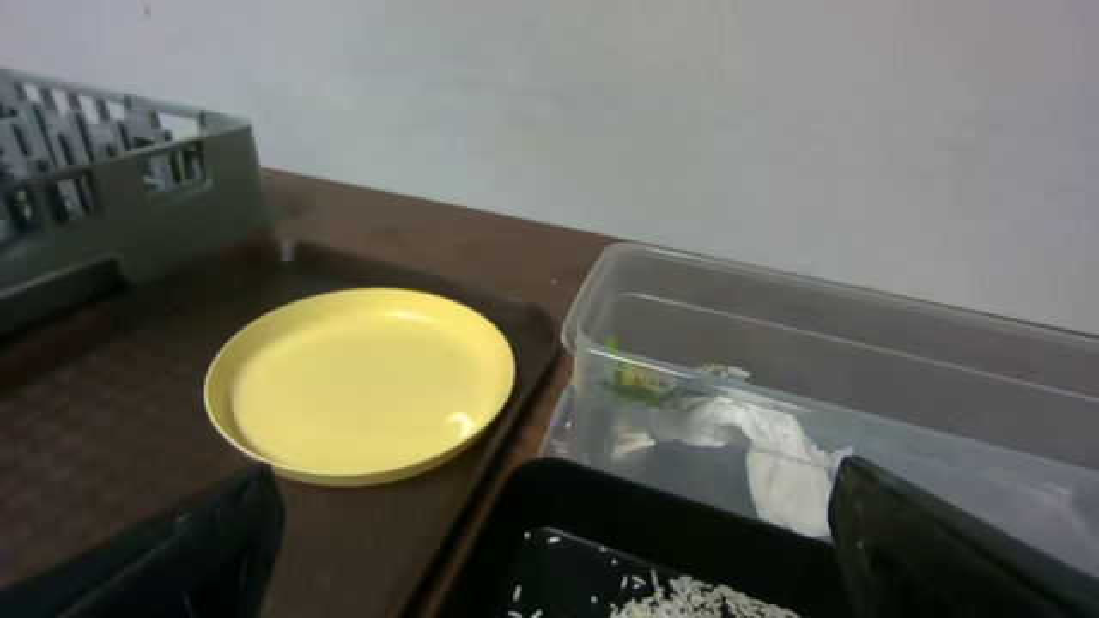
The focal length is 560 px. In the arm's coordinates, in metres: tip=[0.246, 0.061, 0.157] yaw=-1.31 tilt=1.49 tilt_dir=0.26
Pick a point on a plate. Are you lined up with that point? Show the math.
Plate: at (361, 383)
Where the gripper would land, going straight down: below the image
Gap right in the image ≈ -0.111 m
Gap up in the image ≈ 0.225 m
Image right, in the arm's axes = (cos(yaw), sin(yaw)) = (cos(-1.31), sin(-1.31)) = (0.258, -0.966)
Image up, in the arm's axes = (-sin(yaw), cos(yaw)) = (0.966, 0.258)
Move = gap right × image right + gap up × image up = -0.111 × (0.258, -0.966) + 0.225 × (0.966, 0.258) = (0.189, 0.165) m
Goal = tip + move = (0.246, 0.061) + (0.189, 0.165) = (0.435, 0.226) m
Distance to move = √(0.189² + 0.165²) = 0.251 m
Lined up (within 0.02 m)? 0.251 ≥ 0.02, so no
